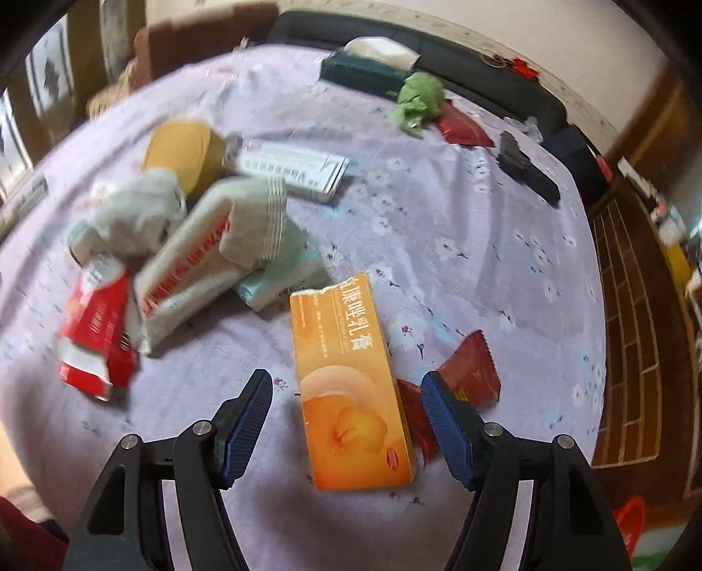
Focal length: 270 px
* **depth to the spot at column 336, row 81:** 33 centimetres
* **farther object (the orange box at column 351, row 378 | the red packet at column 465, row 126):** the red packet
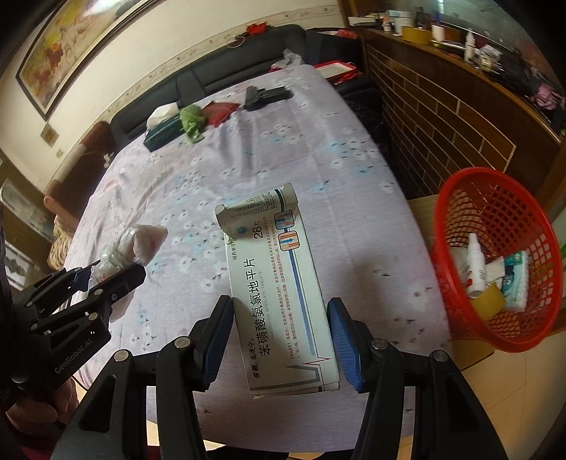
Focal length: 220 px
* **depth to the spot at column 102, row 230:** 42 centimetres
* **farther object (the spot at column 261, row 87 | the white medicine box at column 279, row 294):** the spot at column 261, row 87
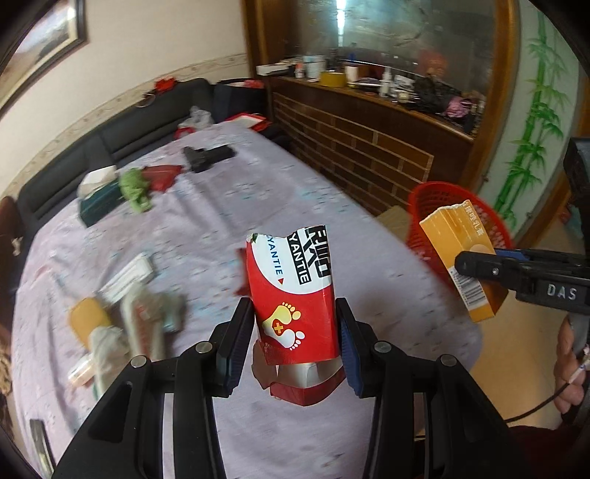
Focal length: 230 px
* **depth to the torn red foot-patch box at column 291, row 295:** 10 centimetres
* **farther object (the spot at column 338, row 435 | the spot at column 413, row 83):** the spot at column 413, row 83
